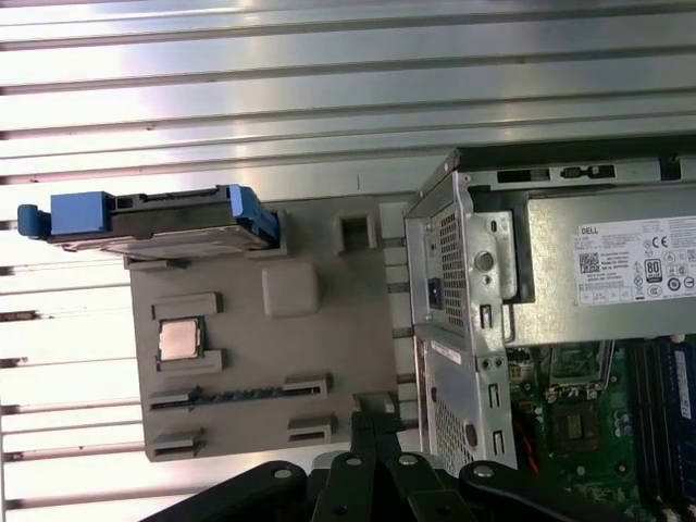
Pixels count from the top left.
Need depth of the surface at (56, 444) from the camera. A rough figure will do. 37 cm
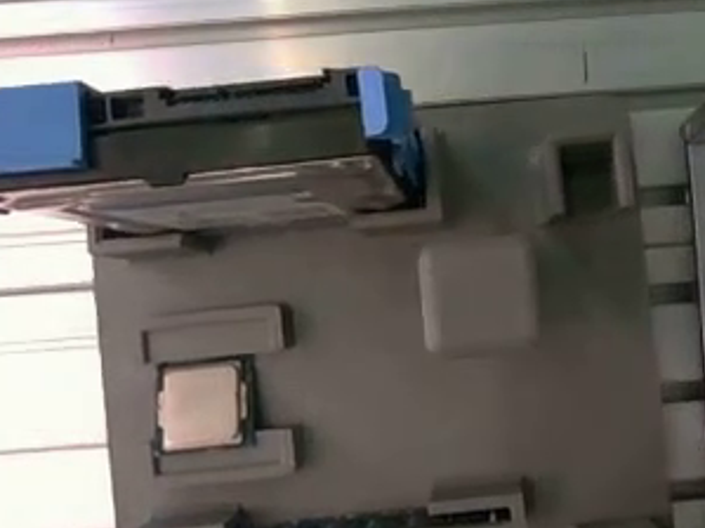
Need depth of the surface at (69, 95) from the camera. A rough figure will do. 23 cm
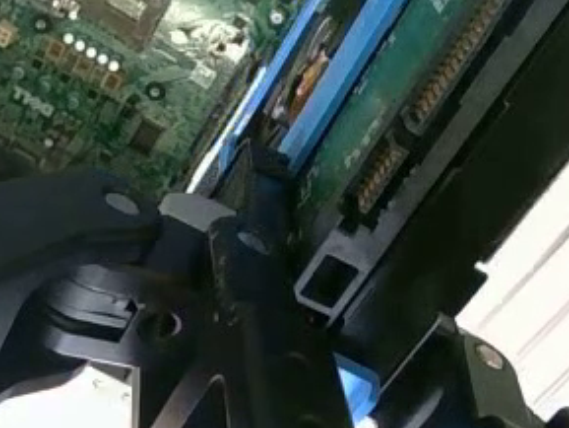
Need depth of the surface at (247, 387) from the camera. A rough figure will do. 9 cm
